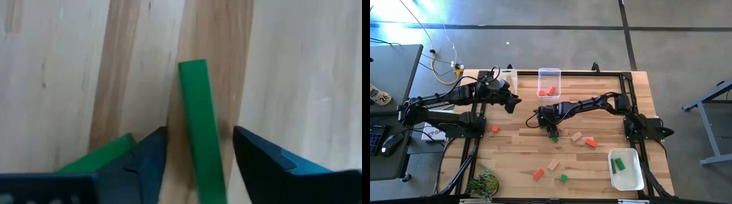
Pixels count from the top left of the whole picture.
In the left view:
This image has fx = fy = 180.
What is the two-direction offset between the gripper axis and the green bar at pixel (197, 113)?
4 mm left, 17 mm up.
